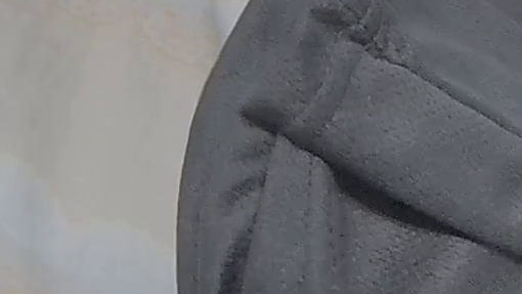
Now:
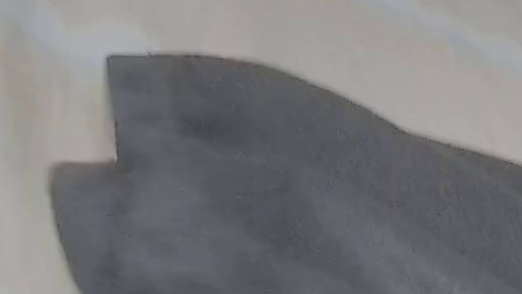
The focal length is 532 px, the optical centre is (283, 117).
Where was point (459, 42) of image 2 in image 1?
out of view
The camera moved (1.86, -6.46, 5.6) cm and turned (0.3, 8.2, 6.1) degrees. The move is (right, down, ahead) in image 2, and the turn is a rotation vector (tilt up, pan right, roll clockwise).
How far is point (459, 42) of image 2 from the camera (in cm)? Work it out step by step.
Same point in image 1: out of view, so can't triangulate
Depth ≈ 20.4 cm
